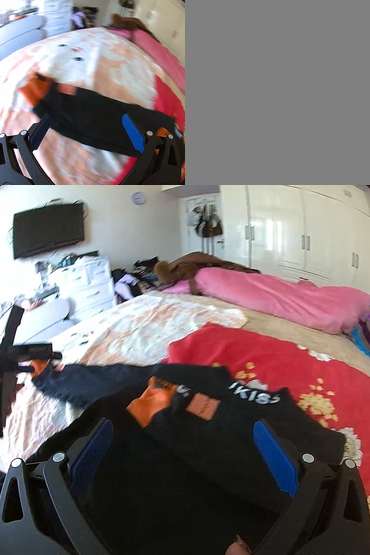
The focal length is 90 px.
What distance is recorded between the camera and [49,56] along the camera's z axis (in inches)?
10.67

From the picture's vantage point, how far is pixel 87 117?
7.13 inches

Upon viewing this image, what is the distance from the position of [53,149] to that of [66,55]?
0.975 ft

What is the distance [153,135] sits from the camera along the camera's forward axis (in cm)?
6.0

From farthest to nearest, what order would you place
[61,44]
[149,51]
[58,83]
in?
[149,51]
[61,44]
[58,83]

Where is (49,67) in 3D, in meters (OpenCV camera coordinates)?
(-0.134, -0.078, 0.242)

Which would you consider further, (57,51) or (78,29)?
(78,29)

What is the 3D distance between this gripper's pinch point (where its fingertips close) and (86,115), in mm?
55

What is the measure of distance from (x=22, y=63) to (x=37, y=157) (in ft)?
1.001

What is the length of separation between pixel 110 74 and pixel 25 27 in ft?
3.348

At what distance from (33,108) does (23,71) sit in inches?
6.13

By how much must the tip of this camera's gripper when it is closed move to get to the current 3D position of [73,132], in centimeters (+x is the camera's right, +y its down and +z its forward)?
(-2.7, 4.7, 2.6)

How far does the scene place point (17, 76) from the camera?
0.647 feet

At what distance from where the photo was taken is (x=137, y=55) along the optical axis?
49.0cm

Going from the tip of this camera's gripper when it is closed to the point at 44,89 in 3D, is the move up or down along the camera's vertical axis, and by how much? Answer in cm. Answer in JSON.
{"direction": "up", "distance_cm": 3.9}

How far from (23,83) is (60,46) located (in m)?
0.226

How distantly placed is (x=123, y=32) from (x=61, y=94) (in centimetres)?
85.2

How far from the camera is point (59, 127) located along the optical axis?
154 millimetres

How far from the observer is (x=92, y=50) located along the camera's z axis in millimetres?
359

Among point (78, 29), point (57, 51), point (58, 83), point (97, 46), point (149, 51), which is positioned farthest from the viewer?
point (78, 29)

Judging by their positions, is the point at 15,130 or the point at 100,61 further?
the point at 100,61

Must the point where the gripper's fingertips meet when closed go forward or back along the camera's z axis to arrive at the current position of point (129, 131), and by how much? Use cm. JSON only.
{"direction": "back", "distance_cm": 4.2}

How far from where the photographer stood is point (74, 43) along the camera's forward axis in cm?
36.8

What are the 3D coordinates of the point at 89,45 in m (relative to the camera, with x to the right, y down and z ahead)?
(-0.014, -0.226, 0.380)

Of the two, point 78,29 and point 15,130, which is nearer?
point 15,130

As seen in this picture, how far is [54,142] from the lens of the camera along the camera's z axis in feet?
0.466

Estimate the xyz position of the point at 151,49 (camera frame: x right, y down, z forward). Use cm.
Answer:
(52.7, -37.6, 57.4)
